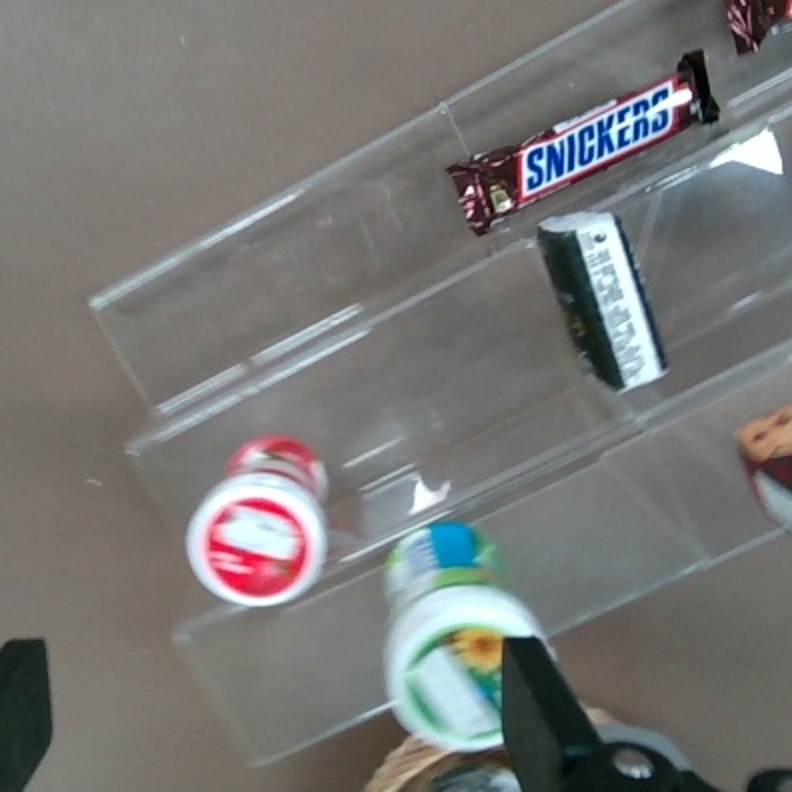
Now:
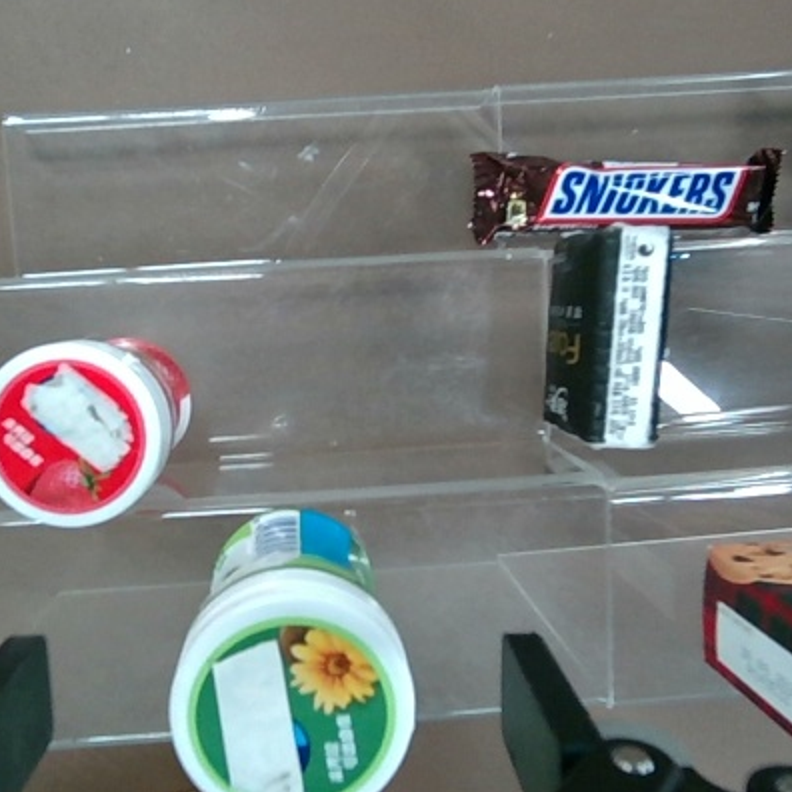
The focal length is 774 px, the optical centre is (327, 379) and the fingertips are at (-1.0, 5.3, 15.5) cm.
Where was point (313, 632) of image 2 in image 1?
[462, 631]
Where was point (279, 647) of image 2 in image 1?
[445, 648]
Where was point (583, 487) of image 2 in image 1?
[623, 427]
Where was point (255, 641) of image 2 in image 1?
[430, 649]
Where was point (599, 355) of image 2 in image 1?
[597, 327]
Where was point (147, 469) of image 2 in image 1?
[315, 546]
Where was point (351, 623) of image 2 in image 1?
[481, 617]
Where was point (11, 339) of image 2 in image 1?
[176, 470]
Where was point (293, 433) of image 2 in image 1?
[403, 448]
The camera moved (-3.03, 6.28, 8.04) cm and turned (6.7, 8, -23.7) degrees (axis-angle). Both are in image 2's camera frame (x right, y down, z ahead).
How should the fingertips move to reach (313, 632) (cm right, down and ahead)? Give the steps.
In image 1: (462, 631)
Lens distortion: small
Without the rotation = (462, 631) rotated by (-6.7, -8, 23.7) degrees = (223, 744)
Parallax in y = 744 - 632 = 112 px
Pixels from centre = 744 - 379 = 365 px
Depth = (focal length * move down - pixels from centre * move ahead) / parallax = (774 * 6.28 - 365 * 8.04) / 112 = (4860.72 - 2934.6) / 112 = 1926.12 / 112 = 17.2 cm
Right of the camera = (x - centre x) * depth / focal length = (313 - 327) * 17.2 / 774 = -0.3 cm
Down from the camera = (y - centre y) * depth / focal length = (632 - 379) * 17.2 / 774 = 5.6 cm
From the fingertips = (right, down, depth) - fingertips = (-0.3, 5.6, 17.2) - (-1.0, 5.3, 15.5) = (0.7, 0.3, 1.7) cm
Between the fingers? no
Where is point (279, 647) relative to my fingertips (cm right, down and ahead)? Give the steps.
In image 1: (445, 648)
Lens distortion: small
Without the rotation = (445, 648) rotated by (-6.7, -8, 23.7) degrees = (200, 755)
Parallax in y = 755 - 647 = 108 px
Pixels from centre = 755 - 379 = 376 px
Depth = (focal length * move down - pixels from centre * move ahead) / parallax = (774 * 6.28 - 376 * 8.04) / 108 = (4860.72 - 3023.04) / 108 = 1837.68 / 108 = 17.0 cm
Right of the camera = (x - centre x) * depth / focal length = (279 - 327) * 17.0 / 774 = -1.1 cm
Down from the camera = (y - centre y) * depth / focal length = (647 - 379) * 17.0 / 774 = 5.9 cm
From the fingertips = (right, down, depth) - fingertips = (-1.1, 5.9, 17.0) - (-1.0, 5.3, 15.5) = (-0.1, 0.6, 1.5) cm
Between the fingers? maybe
